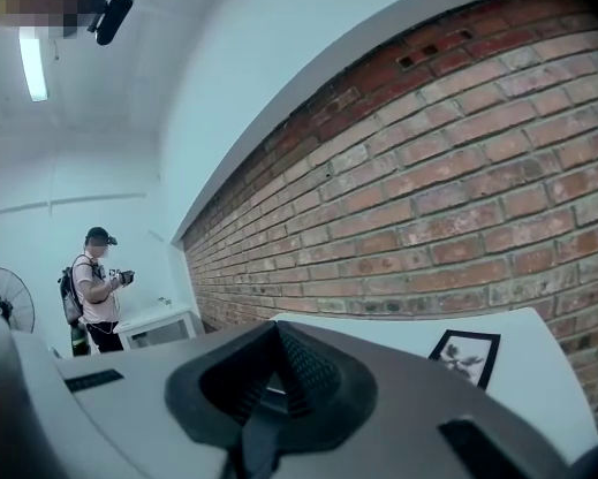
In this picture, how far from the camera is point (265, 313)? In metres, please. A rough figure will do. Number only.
0.80
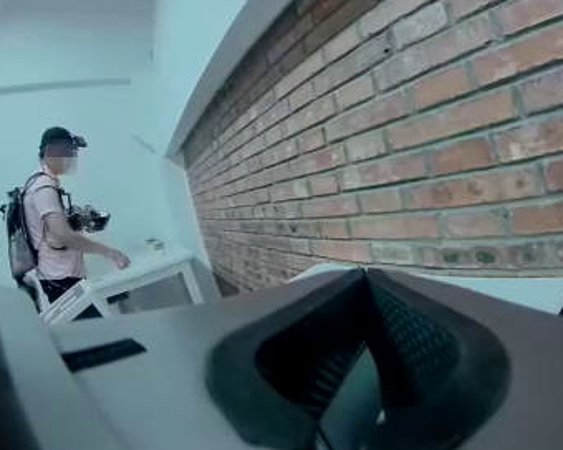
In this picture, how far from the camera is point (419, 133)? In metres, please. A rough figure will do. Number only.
0.35
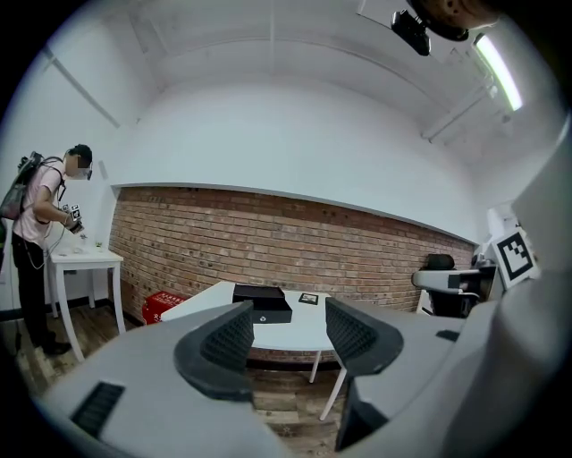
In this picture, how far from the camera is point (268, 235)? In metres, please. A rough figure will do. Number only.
0.97
